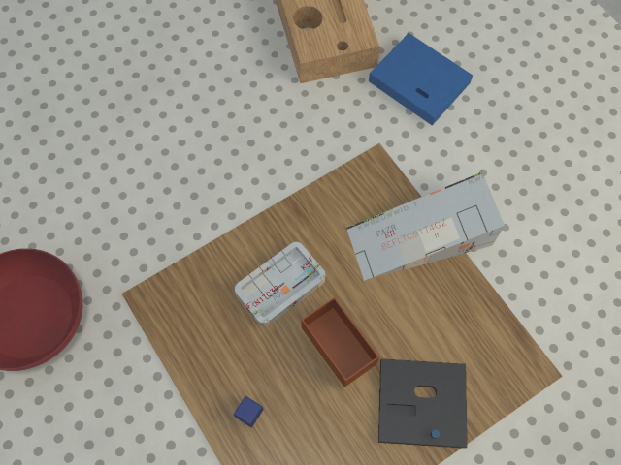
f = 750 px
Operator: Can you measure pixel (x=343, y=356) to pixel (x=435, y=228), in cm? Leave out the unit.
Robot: 20.2
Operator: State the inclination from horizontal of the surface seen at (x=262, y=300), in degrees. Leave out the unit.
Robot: 0
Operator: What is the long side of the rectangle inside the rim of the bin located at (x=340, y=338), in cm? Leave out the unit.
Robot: 8.9
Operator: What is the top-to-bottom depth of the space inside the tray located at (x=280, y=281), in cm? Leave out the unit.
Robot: 1.1
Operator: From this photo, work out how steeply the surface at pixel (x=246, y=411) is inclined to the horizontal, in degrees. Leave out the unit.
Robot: 0
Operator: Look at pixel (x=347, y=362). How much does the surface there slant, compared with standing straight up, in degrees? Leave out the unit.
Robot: 90
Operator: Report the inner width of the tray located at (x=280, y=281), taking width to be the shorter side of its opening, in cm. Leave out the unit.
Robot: 5.0
